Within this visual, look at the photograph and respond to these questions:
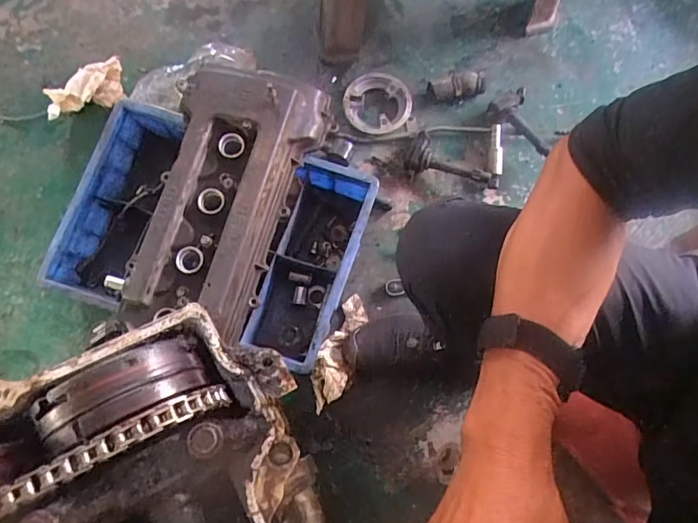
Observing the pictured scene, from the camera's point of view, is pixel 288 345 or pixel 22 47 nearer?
pixel 288 345

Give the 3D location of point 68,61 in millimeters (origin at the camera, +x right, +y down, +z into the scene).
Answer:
(-504, -359, 874)

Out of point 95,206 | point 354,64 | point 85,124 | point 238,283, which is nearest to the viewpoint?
point 238,283

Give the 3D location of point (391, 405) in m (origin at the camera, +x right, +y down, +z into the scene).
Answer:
(0.067, 0.227, 0.766)

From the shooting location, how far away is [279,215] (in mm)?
715

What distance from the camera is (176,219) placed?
658 millimetres

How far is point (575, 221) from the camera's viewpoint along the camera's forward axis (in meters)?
0.326

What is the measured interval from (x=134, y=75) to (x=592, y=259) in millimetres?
869

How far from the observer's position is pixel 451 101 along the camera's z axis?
0.888 metres

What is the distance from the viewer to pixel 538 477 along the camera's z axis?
279 mm

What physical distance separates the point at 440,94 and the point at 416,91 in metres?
0.045

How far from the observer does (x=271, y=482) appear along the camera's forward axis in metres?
0.270

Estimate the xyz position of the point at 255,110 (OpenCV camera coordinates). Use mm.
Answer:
(-128, -206, 667)

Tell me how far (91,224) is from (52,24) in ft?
1.390

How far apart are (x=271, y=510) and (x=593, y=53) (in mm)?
996

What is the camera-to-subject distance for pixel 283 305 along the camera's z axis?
0.778 metres

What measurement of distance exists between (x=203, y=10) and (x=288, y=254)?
1.726ft

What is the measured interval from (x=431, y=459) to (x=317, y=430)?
0.589 ft

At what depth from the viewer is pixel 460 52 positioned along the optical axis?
0.898m

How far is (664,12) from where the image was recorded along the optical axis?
95.1cm

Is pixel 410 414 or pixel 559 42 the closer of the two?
pixel 410 414

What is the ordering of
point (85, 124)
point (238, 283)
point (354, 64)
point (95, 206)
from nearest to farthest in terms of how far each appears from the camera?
point (238, 283), point (95, 206), point (85, 124), point (354, 64)

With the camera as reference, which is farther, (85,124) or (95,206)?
(85,124)
